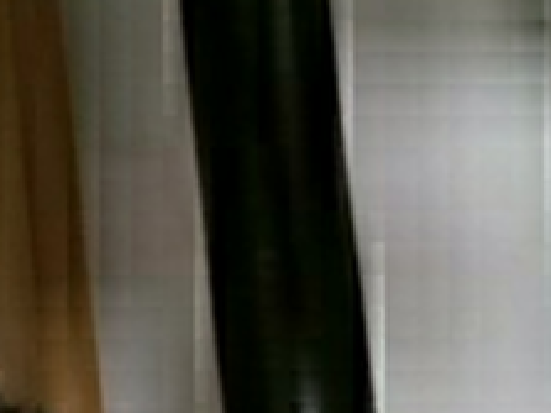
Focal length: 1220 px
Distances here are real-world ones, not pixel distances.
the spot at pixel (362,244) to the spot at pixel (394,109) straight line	29 millimetres.
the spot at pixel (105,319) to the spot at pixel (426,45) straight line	88 millimetres.
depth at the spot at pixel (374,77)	261 millimetres.
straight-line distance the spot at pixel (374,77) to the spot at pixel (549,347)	66 millimetres.
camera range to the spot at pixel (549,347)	251 millimetres.
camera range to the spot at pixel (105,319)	251 millimetres.
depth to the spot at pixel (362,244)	255 millimetres.
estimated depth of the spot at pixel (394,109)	260 millimetres.
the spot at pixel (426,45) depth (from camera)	262 millimetres.
